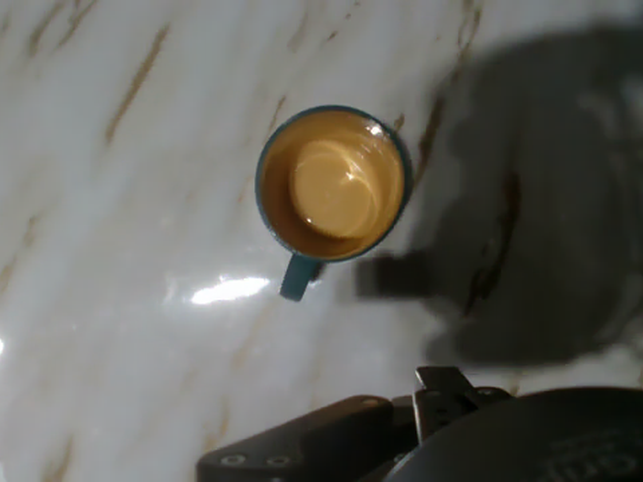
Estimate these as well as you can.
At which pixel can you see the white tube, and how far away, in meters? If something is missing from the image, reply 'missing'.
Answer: missing
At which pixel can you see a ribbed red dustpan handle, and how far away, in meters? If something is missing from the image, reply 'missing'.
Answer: missing
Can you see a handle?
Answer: yes
